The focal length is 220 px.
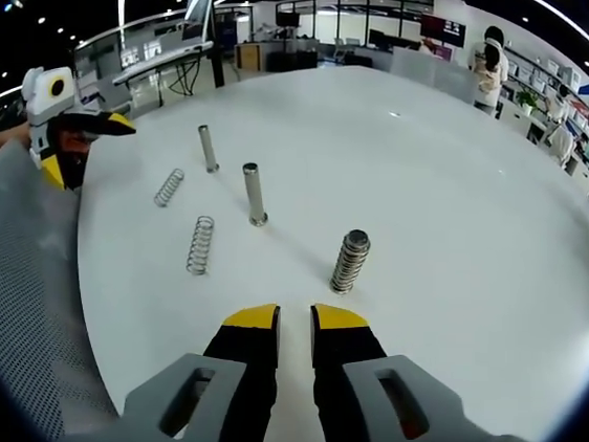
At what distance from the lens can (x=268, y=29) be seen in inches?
147.41

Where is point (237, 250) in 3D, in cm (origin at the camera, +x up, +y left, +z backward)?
(-2.5, 4.7, -17.8)

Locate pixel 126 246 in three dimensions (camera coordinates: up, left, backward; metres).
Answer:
(-0.028, 0.167, -0.174)

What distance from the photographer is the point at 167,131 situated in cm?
35.7

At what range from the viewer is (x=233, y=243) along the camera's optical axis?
0.183m

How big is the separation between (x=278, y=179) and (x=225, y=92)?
0.454 m

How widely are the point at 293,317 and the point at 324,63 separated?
18.358ft

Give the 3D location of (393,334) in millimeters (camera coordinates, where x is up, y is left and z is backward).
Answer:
(-79, -68, -128)

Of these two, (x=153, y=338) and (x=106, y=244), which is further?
(x=106, y=244)

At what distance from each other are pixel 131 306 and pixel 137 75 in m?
0.506

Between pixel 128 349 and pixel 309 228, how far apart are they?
184mm

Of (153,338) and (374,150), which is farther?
(374,150)

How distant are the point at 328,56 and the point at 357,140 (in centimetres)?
562.2

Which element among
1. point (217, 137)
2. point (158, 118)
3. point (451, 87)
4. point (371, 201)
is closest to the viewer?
point (371, 201)

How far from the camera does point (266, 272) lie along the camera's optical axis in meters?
0.164

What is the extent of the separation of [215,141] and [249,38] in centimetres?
574.5

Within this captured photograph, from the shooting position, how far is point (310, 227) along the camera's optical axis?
0.194 m

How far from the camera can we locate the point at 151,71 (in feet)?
1.149

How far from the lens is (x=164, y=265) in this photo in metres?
0.164

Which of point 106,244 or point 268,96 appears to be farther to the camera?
point 268,96

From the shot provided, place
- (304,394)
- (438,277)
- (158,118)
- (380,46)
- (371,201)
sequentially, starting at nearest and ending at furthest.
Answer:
1. (304,394)
2. (438,277)
3. (371,201)
4. (158,118)
5. (380,46)

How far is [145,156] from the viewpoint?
29.3 cm

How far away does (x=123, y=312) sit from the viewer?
129mm
